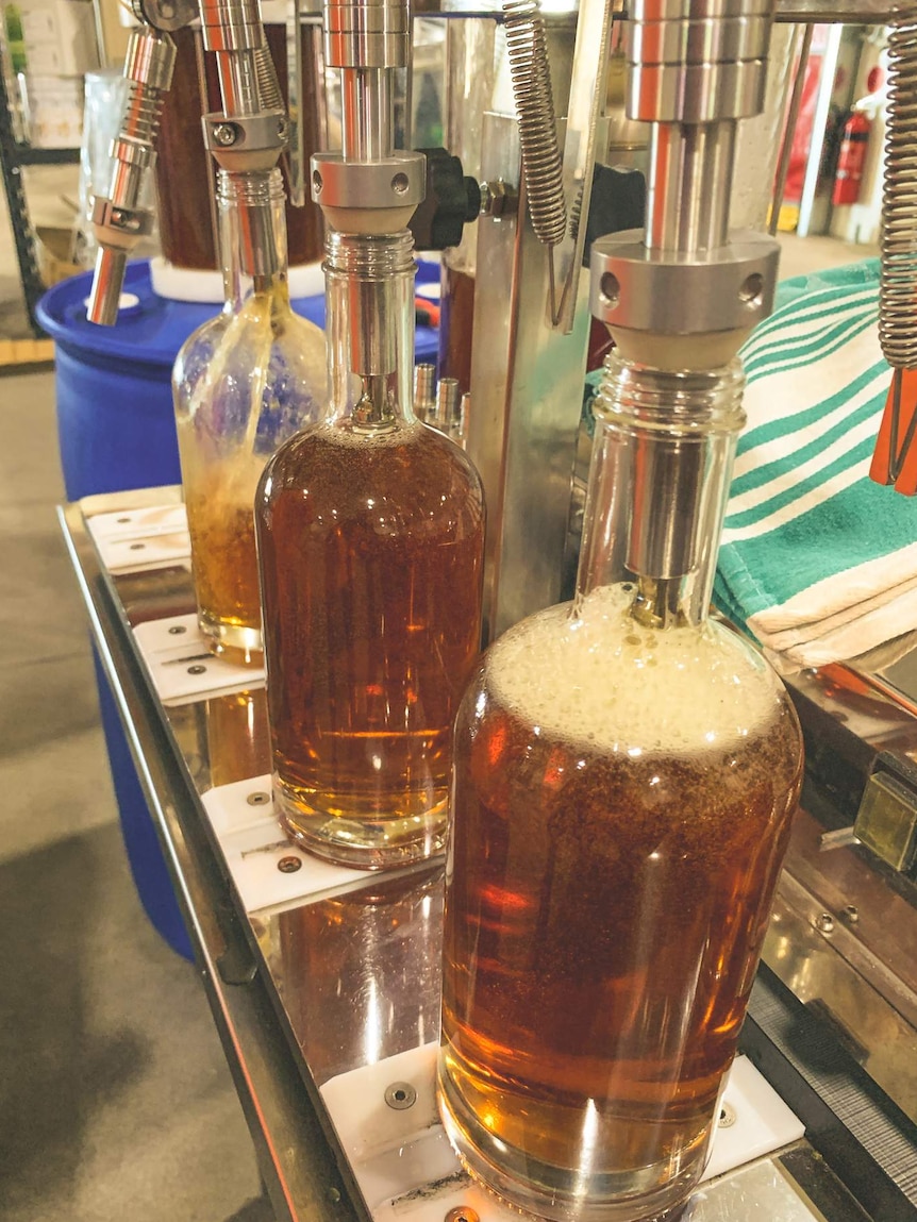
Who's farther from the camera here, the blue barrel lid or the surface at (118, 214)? The blue barrel lid is further.
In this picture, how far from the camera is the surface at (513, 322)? 1.32 meters, roughly.
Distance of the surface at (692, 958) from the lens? I'd estimate 1.02 meters.
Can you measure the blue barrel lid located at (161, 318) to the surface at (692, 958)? About 1.66 meters, straight-line.
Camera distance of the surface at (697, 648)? The surface at (697, 648) sits about 1.02 meters away.
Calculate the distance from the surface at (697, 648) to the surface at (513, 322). Close to 0.41 meters.
